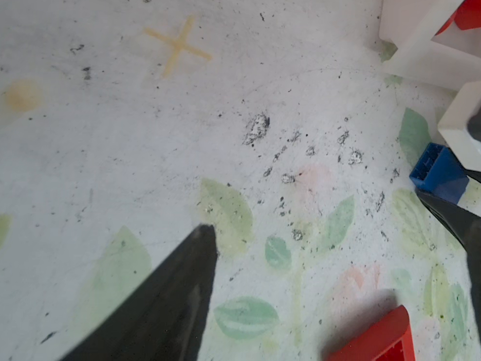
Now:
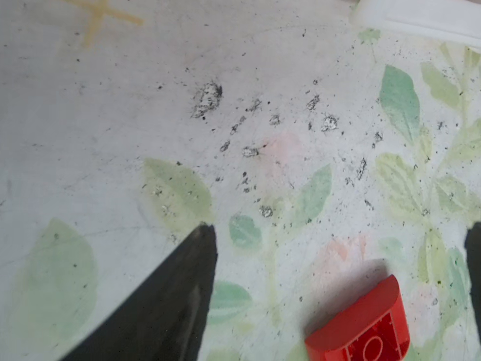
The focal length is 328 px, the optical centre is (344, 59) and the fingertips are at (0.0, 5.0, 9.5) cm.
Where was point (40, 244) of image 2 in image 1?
[109, 250]
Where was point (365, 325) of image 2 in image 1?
[377, 352]
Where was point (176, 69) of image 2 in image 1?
[234, 100]
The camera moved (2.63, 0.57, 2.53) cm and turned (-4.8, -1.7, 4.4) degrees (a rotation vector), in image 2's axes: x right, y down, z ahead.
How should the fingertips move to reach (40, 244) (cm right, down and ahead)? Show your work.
In image 1: (109, 250)
Lens distortion: small
Corrected for the turn = (109, 250) rotated by (4.8, 1.7, -4.4) degrees = (147, 227)
Parallax in x = 147 - 40 = 107 px
Pixels from centre = 147 - 344 = -197 px
Depth = (focal length · move right - pixels from centre · move ahead) / parallax = (328 · 2.63 - (-197) · 2.53) / 107 = (862.64 - (-498.41)) / 107 = 1361.05 / 107 = 12.7 cm
Right of the camera ≈ -11.8 cm
Down from the camera ≈ 6.7 cm
Offset = (right, down, depth) - fingertips = (-11.8, 6.7, 12.7) - (0.0, 5.0, 9.5) = (-11.8, 1.7, 3.2) cm
Would closing now pinch that exact spot? no
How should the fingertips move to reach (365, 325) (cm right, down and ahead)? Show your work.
In image 1: (377, 352)
Lens distortion: small
Corrected for the turn = (377, 352) rotated by (4.8, 1.7, -4.4) degrees = (404, 304)
Parallax in x = 404 - 365 = 39 px
Pixels from centre = 404 - 344 = 60 px
Depth = (focal length · move right - pixels from centre · move ahead) / parallax = (328 · 2.63 - 60 · 2.53) / 39 = (862.64 - 151.8) / 39 = 710.84 / 39 = 18.2 cm
Right of the camera ≈ 1.1 cm
Down from the camera ≈ 13.8 cm
Offset = (right, down, depth) - fingertips = (1.1, 13.8, 18.2) - (0.0, 5.0, 9.5) = (1.1, 8.8, 8.7) cm
Would closing now pinch that exact spot? no
